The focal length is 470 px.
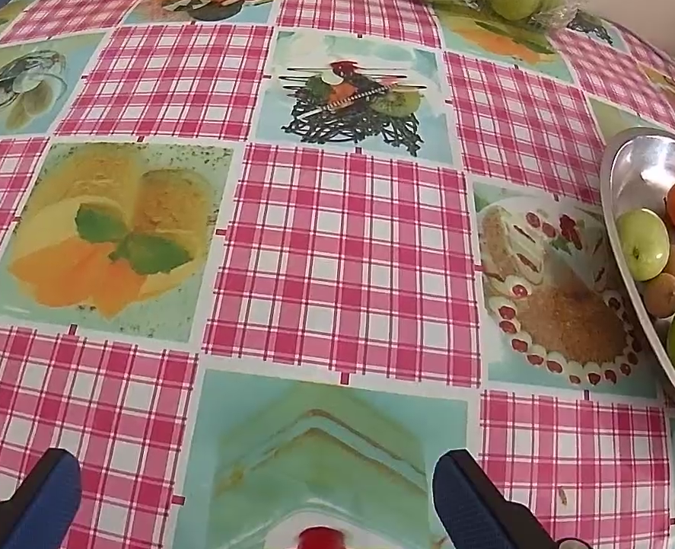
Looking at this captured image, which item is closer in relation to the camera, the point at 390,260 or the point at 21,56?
the point at 390,260

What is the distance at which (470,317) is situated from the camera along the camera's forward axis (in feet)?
0.71

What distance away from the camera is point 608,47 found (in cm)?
39.9

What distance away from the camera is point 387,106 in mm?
281

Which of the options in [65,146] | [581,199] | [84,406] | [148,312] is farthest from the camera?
[581,199]

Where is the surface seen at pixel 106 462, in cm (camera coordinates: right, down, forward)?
(-9.1, 7.5, 16.0)

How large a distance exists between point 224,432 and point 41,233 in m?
0.14

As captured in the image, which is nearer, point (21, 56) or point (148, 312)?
point (148, 312)

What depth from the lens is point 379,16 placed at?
1.097 ft

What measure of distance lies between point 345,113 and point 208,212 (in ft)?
0.35

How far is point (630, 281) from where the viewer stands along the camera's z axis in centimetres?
20.1

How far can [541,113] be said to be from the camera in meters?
0.30

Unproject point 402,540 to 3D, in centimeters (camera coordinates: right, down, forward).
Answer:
(2.9, 10.2, 16.2)

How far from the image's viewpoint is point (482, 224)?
24.5cm

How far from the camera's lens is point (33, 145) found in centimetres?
23.7

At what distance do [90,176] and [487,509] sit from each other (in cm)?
24.5

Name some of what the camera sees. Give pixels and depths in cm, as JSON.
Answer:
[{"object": "tablecloth", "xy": [332, 260], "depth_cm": 22.1}]

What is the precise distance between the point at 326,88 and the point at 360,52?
51mm
